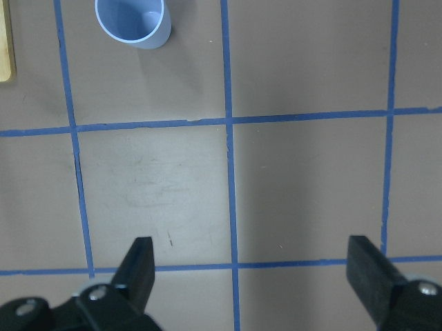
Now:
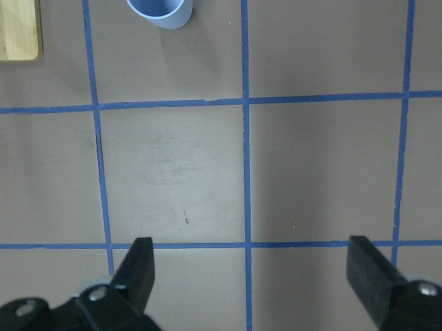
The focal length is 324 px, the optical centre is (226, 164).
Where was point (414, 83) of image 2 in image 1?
[399, 100]
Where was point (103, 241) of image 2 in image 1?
[85, 266]
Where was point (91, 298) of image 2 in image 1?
on the gripper
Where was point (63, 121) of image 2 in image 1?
[39, 143]
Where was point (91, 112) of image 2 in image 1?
[69, 134]
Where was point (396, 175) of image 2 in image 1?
[382, 192]
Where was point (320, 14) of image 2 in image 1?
[302, 32]
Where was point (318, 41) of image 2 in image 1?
[301, 58]
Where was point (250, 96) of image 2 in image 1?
[233, 115]
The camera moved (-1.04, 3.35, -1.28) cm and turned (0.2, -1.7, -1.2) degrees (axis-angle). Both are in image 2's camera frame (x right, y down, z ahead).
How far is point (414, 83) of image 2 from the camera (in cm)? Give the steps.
In image 1: (399, 100)
Lens distortion: small
Corrected for the turn = (399, 100) rotated by (-0.2, 1.7, 1.2) degrees = (413, 104)
Shift in y = 104 - 83 = 21 px
Pixels from centre = 104 - 164 = -60 px
Depth = (focal length * move down - pixels from centre * move ahead) / shift = (324 * 3.35 - (-60) * (-1.28)) / 21 = (1085.4 - 76.8) / 21 = 1008.6 / 21 = 48.0 cm
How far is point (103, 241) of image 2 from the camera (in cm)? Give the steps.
In image 1: (85, 266)
Lens distortion: small
Corrected for the turn = (85, 266) rotated by (-0.2, 1.7, 1.2) degrees = (94, 263)
Shift in y = 263 - 241 = 22 px
Pixels from centre = 263 - 164 = 99 px
Depth = (focal length * move down - pixels from centre * move ahead) / shift = (324 * 3.35 - 99 * (-1.28)) / 22 = (1085.4 - (-126.72)) / 22 = 1212.12 / 22 = 55.1 cm
